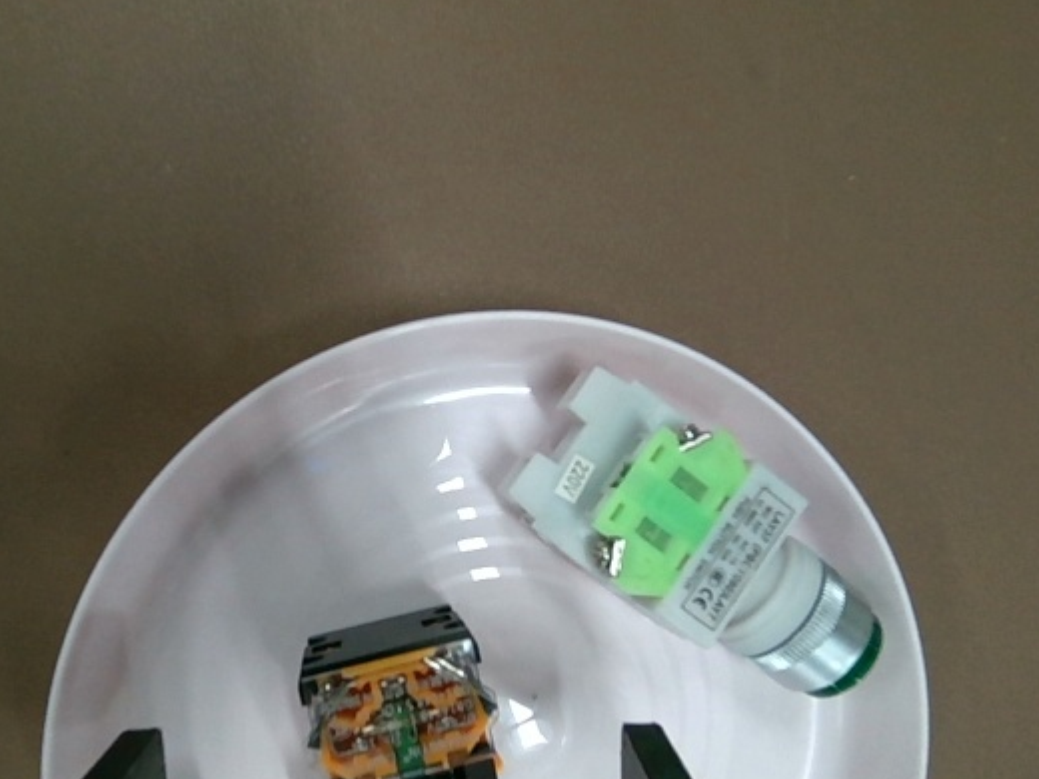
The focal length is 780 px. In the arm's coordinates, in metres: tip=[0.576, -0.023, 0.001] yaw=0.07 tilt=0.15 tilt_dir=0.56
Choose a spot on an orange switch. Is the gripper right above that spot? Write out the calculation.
Orange switch: pixel (402, 744)
Spot straight below the gripper: (393, 740)
Error right in the picture ≈ 0.001 m
Error up in the picture ≈ 0.008 m
Picture right, in the arm's axes = (cos(yaw), sin(yaw)) = (cos(0.07), sin(0.07)) = (0.998, 0.070)
Picture up, in the arm's axes = (-sin(yaw), cos(yaw)) = (-0.070, 0.998)
Move = error right × picture right + error up × picture up = 0.001 × (0.998, 0.070) + 0.008 × (-0.070, 0.998) = (0.000, 0.008) m
Target = tip + move = (0.576, -0.023) + (0.000, 0.008) = (0.576, -0.015) m
Length of the move = √(0.000² + 0.008²) = 0.008 m
Lined up (within 0.02 m)? 0.008 < 0.02, so yes
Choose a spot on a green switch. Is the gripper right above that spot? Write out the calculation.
Green switch: pixel (700, 546)
Spot straight below the gripper: (393, 740)
Error right in the picture ≈ 0.057 m
Error up in the picture ≈ 0.043 m
Picture right, in the arm's axes = (cos(yaw), sin(yaw)) = (cos(0.07), sin(0.07)) = (0.998, 0.070)
Picture up, in the arm's axes = (-sin(yaw), cos(yaw)) = (-0.070, 0.998)
Move = error right × picture right + error up × picture up = 0.057 × (0.998, 0.070) + 0.043 × (-0.070, 0.998) = (0.054, 0.047) m
Target = tip + move = (0.576, -0.023) + (0.054, 0.047) = (0.630, 0.024) m
Length of the move = √(0.054² + 0.047²) = 0.072 m
Lined up (within 0.02 m)? 0.072 ≥ 0.02, so no
